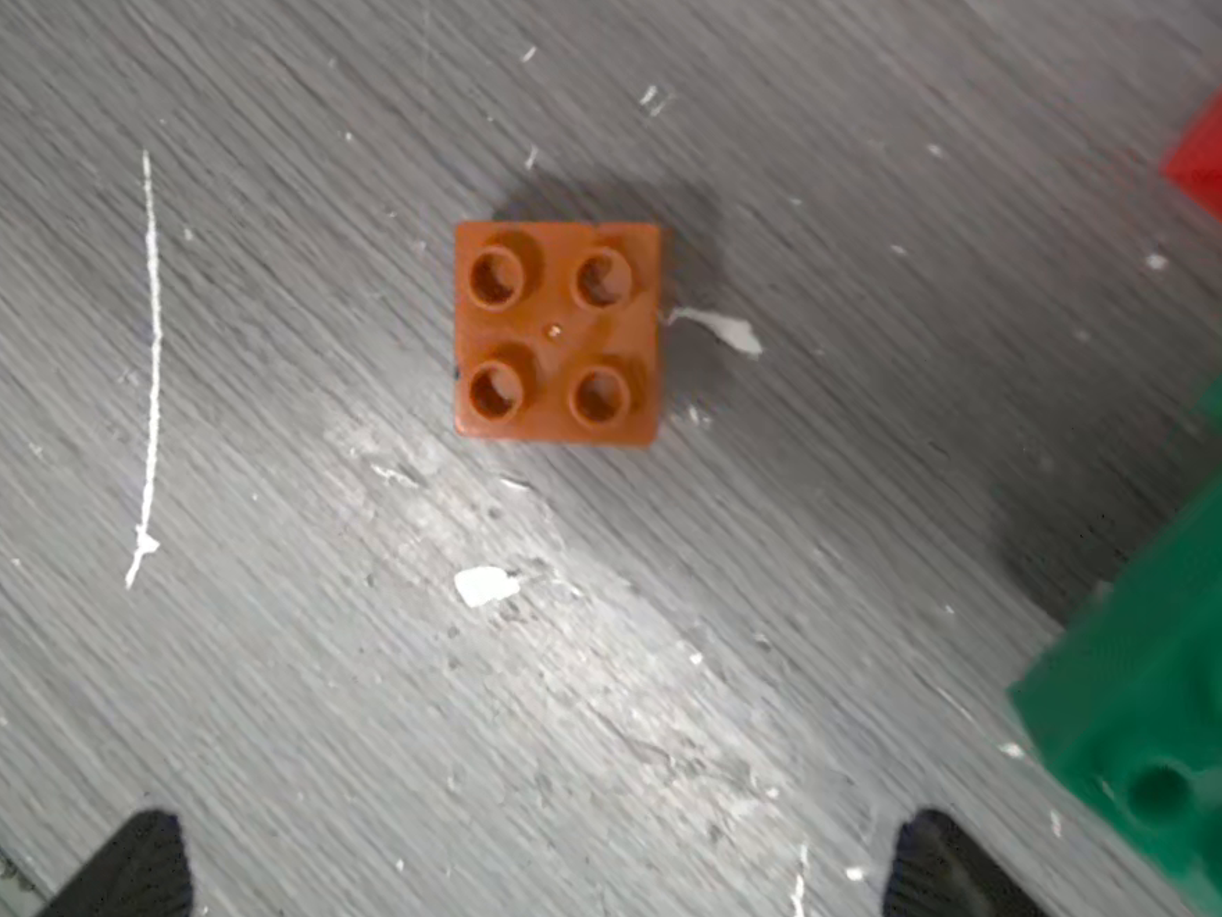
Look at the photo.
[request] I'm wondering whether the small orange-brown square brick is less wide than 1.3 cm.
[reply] no
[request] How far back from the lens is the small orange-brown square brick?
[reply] 13.7 cm
